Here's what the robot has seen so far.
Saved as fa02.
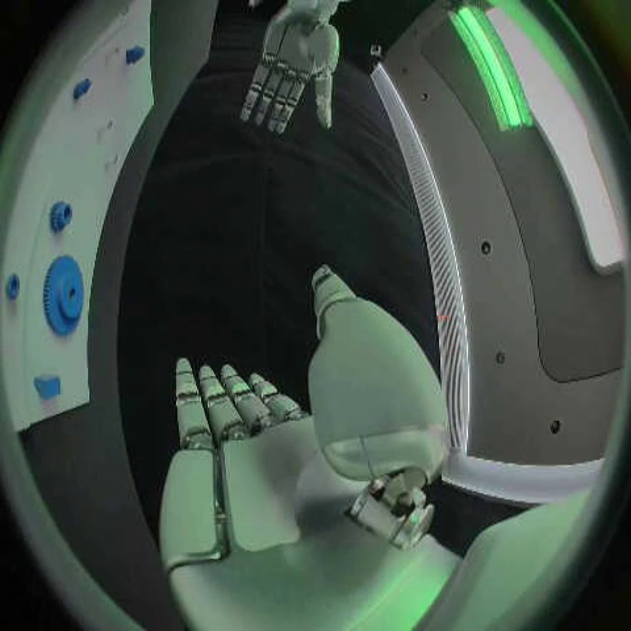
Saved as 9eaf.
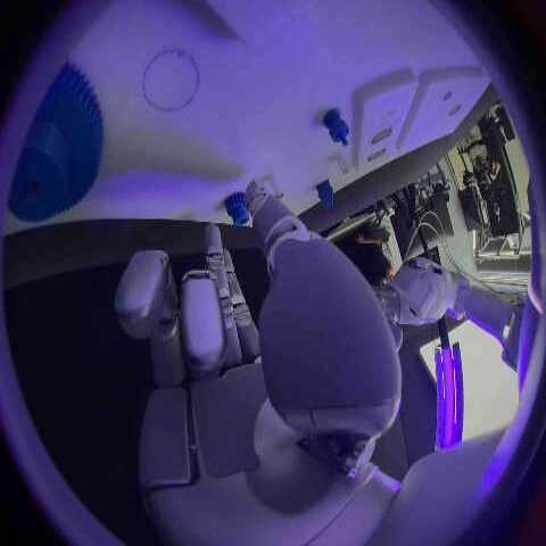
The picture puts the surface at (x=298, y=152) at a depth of 11.6 centimeters.
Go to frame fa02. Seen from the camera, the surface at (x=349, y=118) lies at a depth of 88.3 centimeters.
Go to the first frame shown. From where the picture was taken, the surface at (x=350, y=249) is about 69.5 centimeters away.
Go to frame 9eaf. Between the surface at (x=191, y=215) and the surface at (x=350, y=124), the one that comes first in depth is the surface at (x=350, y=124).
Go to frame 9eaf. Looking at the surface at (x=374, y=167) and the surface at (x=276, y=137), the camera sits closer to the surface at (x=276, y=137).
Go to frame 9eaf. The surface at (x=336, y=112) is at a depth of 8.1 centimeters.
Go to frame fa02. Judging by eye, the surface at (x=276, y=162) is 59.3 centimeters from the camera.
